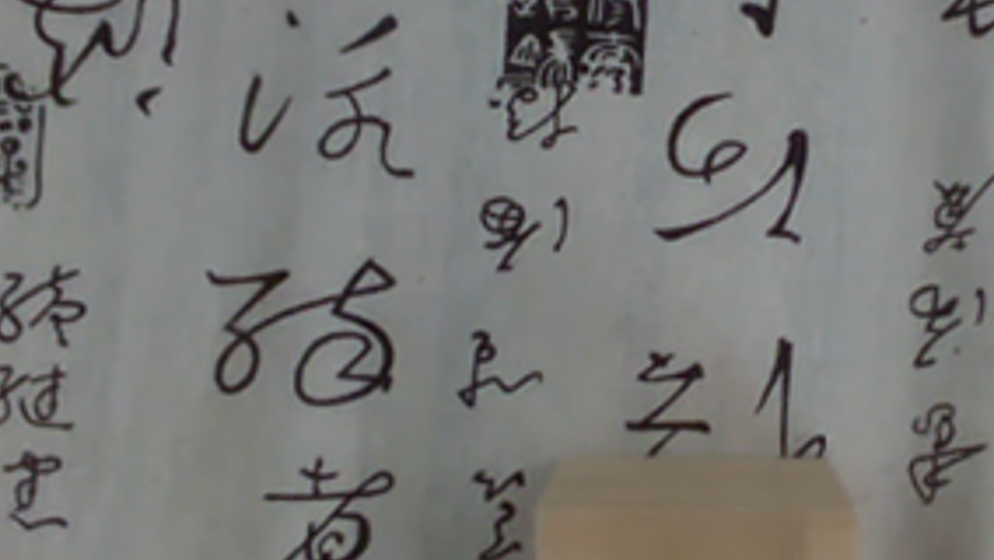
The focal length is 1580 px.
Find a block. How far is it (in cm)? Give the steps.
Pixel: (694, 544)
Edge pixels: (533, 556), (859, 556)
Size in pixels = 859 - 533 = 326 px
Actual size ≈ 6.1 cm
Depth = focal length · actual size / size in pixels = 1580 · 6.1 / 326 = 29.6 cm
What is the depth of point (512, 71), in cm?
34.8
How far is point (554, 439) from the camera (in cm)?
35.0
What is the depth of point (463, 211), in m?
0.349
